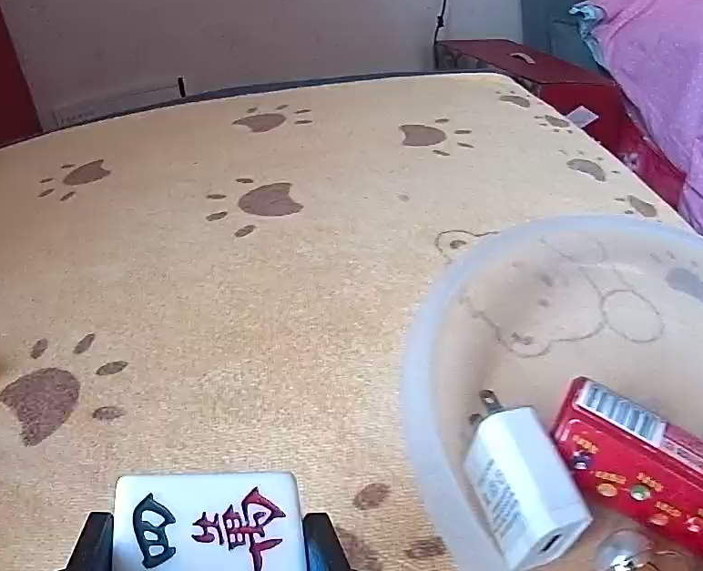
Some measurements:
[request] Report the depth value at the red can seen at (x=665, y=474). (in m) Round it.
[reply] Approximately 0.15 m.
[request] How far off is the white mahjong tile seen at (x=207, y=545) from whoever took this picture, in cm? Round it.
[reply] About 10 cm from the camera.
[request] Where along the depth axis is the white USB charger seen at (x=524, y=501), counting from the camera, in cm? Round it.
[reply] Roughly 15 cm from the viewpoint.
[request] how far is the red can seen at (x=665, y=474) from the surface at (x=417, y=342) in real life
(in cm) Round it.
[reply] I'd say 10 cm.
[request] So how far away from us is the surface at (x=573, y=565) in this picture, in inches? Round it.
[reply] Maybe 6 in.
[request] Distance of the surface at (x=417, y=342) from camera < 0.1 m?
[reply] no
